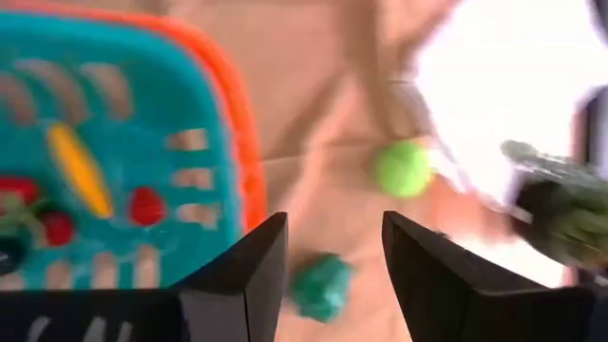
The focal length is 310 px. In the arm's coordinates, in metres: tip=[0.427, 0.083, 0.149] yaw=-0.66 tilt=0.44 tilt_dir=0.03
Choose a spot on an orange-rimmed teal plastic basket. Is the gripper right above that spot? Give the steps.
Orange-rimmed teal plastic basket: at (237, 133)
Spot straight below the gripper: (257, 179)
Offset right in the picture ≈ -0.026 m
Offset up in the picture ≈ 0.034 m
Picture right, in the arm's axes = (cos(yaw), sin(yaw)) = (cos(-0.66), sin(-0.66)) = (0.790, -0.613)
Picture up, in the arm's axes = (-sin(yaw), cos(yaw)) = (0.613, 0.790)
Move = offset right × picture right + offset up × picture up = -0.026 × (0.790, -0.613) + 0.034 × (0.613, 0.790) = (0.000, 0.043) m
New position = tip + move = (0.427, 0.083) + (0.000, 0.043) = (0.427, 0.126) m
Distance to move = √(0.000² + 0.043²) = 0.043 m
Lined up (within 0.02 m)? 0.043 ≥ 0.02, so no
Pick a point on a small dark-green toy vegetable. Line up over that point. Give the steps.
Small dark-green toy vegetable: at (321, 284)
Spot straight below the gripper: (257, 179)
Offset right in the picture ≈ 0.044 m
Offset up in the picture ≈ -0.081 m
Picture right, in the arm's axes = (cos(yaw), sin(yaw)) = (cos(-0.66), sin(-0.66)) = (0.790, -0.613)
Picture up, in the arm's axes = (-sin(yaw), cos(yaw)) = (0.613, 0.790)
Move = offset right × picture right + offset up × picture up = 0.044 × (0.790, -0.613) + (-0.081) × (0.613, 0.790) = (-0.015, -0.091) m
New position = tip + move = (0.427, 0.083) + (-0.015, -0.091) = (0.412, -0.008) m
Distance to move = √((-0.015)² + (-0.091)²) = 0.092 m
Lined up to begin with (within 0.02 m)? 0.092 ≥ 0.02, so no
